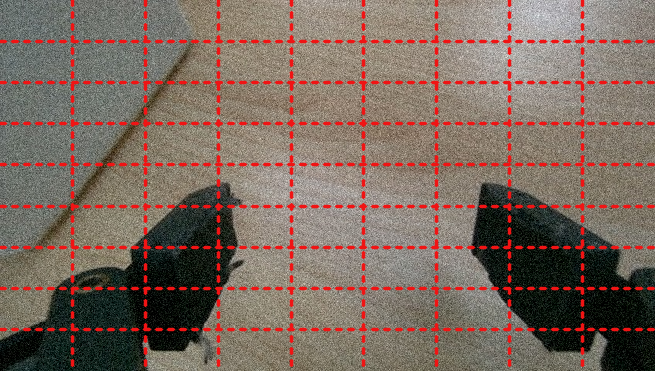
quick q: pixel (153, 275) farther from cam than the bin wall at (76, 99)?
No.
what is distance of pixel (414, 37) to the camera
18.8 cm.
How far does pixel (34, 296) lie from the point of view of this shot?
14.9 cm.
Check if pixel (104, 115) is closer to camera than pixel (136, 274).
No.
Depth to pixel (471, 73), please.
17.2 cm.
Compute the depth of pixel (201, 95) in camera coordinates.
19.0 cm.
